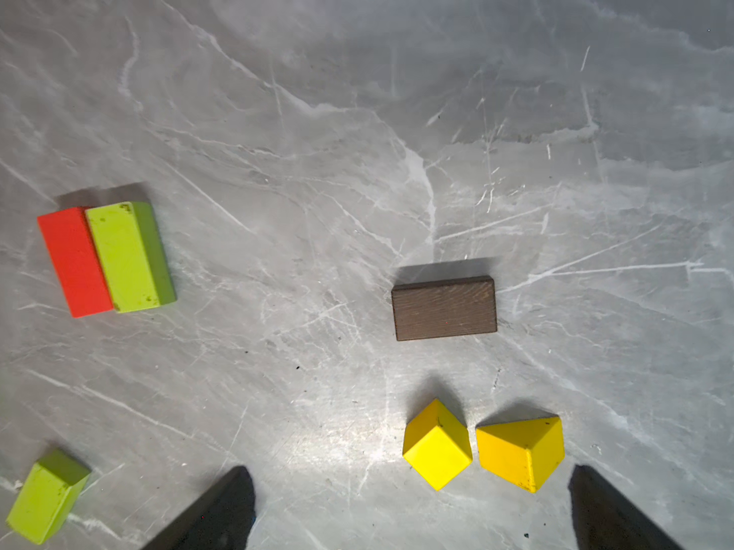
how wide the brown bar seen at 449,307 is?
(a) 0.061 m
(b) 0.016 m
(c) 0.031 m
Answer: c
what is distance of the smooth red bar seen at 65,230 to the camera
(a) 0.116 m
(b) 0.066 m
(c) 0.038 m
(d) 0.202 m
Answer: d
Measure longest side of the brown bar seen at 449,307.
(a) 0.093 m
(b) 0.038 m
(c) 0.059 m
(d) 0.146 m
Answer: c
